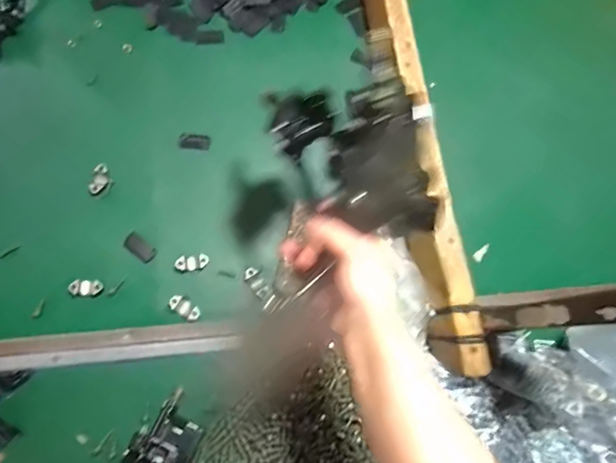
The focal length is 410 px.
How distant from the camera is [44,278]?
53.9cm

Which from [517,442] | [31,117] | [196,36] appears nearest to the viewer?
[517,442]

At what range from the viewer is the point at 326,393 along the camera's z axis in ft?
1.694

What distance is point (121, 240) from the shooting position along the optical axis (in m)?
0.565

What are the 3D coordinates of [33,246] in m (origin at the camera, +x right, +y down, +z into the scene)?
(-0.400, 0.021, 0.553)

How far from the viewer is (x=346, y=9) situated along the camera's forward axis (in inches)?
28.29

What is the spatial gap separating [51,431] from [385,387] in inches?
18.13

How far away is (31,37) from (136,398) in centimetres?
60.9

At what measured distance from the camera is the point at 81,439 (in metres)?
0.505

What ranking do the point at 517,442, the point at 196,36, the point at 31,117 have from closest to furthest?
the point at 517,442
the point at 31,117
the point at 196,36

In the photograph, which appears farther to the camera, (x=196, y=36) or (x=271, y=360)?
(x=196, y=36)

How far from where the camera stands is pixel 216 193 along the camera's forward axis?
1.986ft

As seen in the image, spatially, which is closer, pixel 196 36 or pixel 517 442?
pixel 517 442

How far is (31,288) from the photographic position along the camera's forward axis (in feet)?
1.744

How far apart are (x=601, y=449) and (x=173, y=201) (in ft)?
2.030

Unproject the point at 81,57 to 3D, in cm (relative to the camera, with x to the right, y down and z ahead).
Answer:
(-37.7, -28.9, 63.9)

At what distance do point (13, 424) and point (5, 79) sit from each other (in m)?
0.521

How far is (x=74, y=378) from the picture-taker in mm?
525

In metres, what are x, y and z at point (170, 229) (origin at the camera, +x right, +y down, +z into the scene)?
(-0.204, -0.004, 0.581)

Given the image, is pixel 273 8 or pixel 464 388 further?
pixel 273 8

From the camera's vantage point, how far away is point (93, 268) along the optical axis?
1.804 feet

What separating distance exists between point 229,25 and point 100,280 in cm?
47.2

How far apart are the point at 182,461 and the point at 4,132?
54.1 cm
